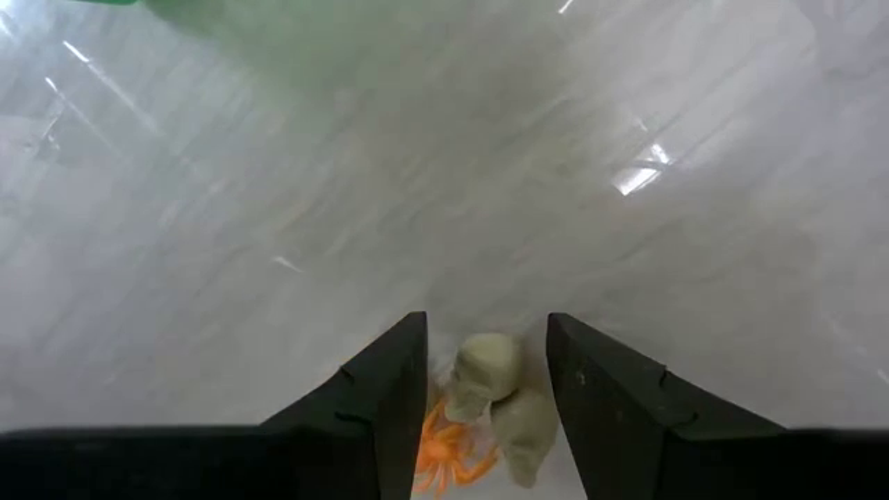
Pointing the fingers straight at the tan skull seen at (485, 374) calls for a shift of 0.1 centimeters left and 0.7 centimeters down.
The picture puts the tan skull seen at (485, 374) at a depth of 10.5 centimeters.
